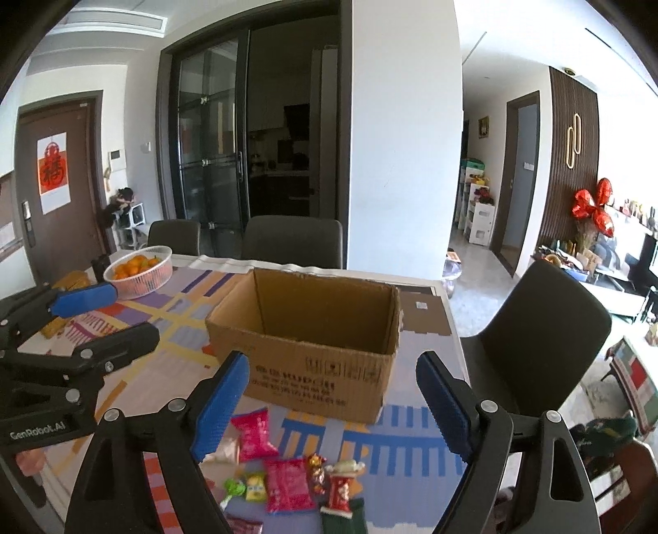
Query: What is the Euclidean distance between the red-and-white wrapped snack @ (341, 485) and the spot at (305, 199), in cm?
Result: It comes to 342.3 centimetres.
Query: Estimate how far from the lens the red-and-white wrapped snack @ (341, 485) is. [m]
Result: 0.222 metres or so.
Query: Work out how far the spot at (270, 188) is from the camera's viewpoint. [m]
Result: The spot at (270, 188) sits about 3.369 metres away.
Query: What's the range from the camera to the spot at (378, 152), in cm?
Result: 120.5 centimetres.
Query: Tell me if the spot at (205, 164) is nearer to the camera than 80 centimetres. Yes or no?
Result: no
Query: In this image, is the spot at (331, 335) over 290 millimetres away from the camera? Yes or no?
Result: yes
